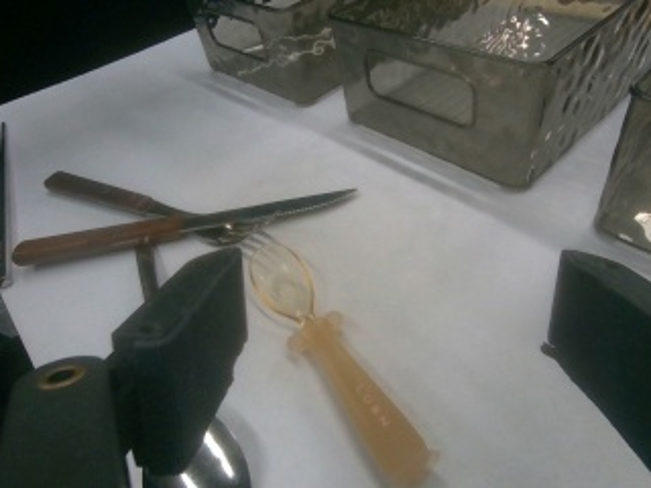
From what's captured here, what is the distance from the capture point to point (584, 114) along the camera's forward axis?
0.25 m

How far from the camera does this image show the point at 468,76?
0.22m

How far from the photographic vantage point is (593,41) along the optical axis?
21.5 cm

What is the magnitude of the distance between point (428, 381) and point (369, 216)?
0.11 meters

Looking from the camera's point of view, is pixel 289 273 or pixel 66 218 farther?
pixel 66 218

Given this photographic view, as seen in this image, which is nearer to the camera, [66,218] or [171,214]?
[171,214]

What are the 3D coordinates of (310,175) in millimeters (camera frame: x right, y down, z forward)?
(-10, -45, 297)

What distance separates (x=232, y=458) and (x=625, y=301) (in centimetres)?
14.9

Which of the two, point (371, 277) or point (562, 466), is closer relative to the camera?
point (562, 466)

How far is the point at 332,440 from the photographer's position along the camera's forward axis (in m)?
0.17

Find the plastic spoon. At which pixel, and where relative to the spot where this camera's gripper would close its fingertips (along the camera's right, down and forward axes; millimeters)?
(334,350), offset (-13, 40, 80)

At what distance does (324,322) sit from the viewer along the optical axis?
20.3cm

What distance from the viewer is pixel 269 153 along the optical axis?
32.4 cm

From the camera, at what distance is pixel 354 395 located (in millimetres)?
175

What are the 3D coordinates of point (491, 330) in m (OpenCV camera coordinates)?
(0.074, 0.038, 0.191)

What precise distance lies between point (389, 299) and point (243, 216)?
10.7 centimetres

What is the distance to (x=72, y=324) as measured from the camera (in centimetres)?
24.0

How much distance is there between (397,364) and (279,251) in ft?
0.32
